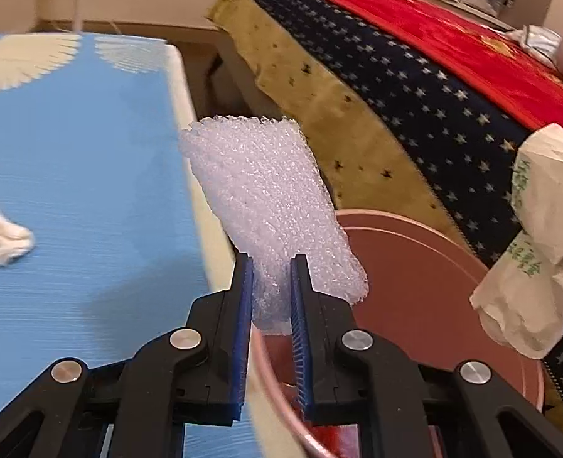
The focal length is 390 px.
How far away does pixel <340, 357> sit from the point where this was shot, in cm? Close to 7.9 cm.
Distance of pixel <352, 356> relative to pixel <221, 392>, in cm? 2.7 cm
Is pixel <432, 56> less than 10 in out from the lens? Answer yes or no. no
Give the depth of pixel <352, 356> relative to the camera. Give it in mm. Its depth is about 77 mm.
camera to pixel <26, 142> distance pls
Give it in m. Depth: 0.284 m.
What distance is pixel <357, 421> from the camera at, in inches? Estimated at 2.8 in.
